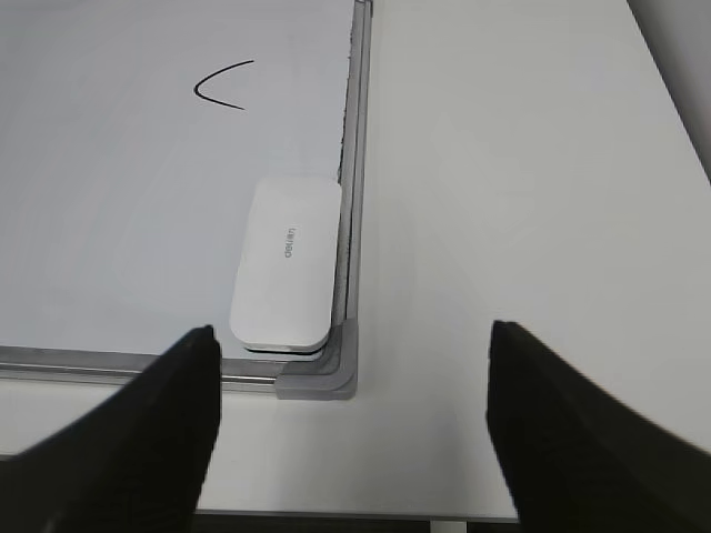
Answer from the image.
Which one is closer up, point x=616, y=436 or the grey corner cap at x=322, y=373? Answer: For point x=616, y=436 versus the grey corner cap at x=322, y=373, closer to the camera is point x=616, y=436.
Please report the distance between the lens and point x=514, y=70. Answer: Point x=514, y=70 is at a depth of 51.1 cm.
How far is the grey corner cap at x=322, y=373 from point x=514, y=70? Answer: The distance of the grey corner cap at x=322, y=373 from point x=514, y=70 is about 35.0 cm.
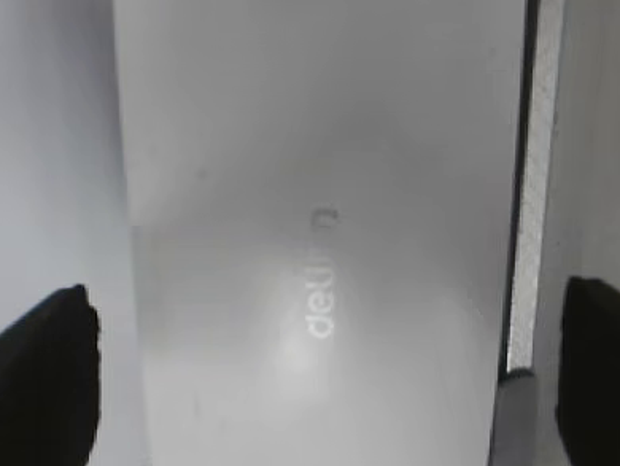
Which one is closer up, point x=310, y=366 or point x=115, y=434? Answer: For point x=310, y=366 versus point x=115, y=434, closer to the camera is point x=310, y=366.
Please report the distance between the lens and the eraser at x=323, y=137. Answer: The eraser at x=323, y=137 is at a depth of 12.4 cm.
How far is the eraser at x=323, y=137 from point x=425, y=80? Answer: The distance of the eraser at x=323, y=137 from point x=425, y=80 is about 1.9 cm.
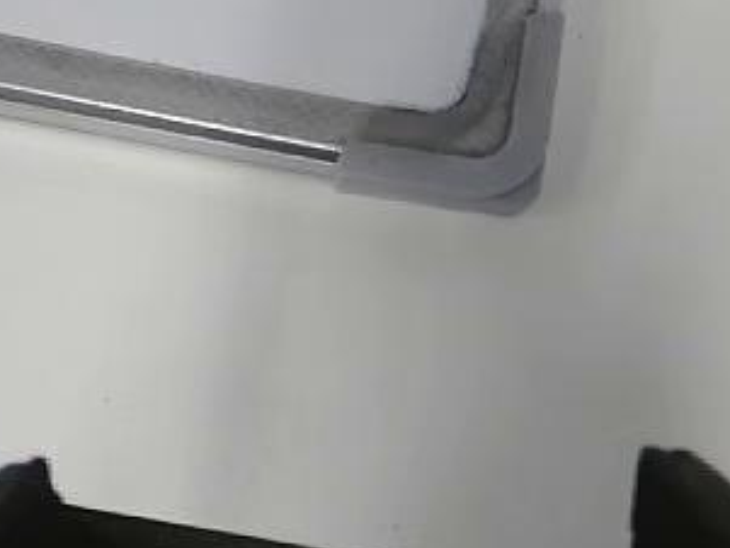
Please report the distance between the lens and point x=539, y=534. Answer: Point x=539, y=534 is at a depth of 27.5 cm.
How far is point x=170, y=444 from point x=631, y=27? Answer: The distance of point x=170, y=444 from point x=631, y=27 is about 15.1 cm.
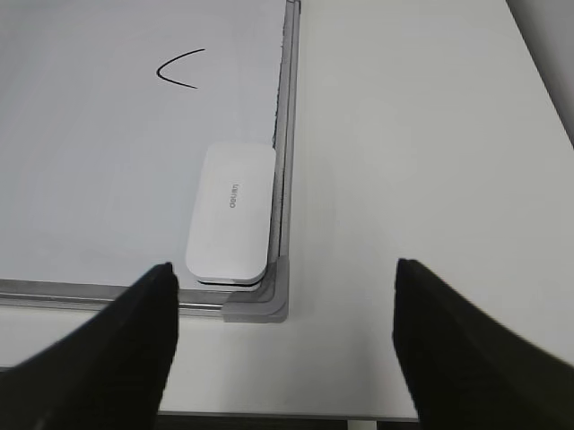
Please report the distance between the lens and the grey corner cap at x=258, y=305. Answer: The grey corner cap at x=258, y=305 is at a depth of 31.6 cm.
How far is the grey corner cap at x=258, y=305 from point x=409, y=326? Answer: The distance of the grey corner cap at x=258, y=305 from point x=409, y=326 is about 22.1 cm.
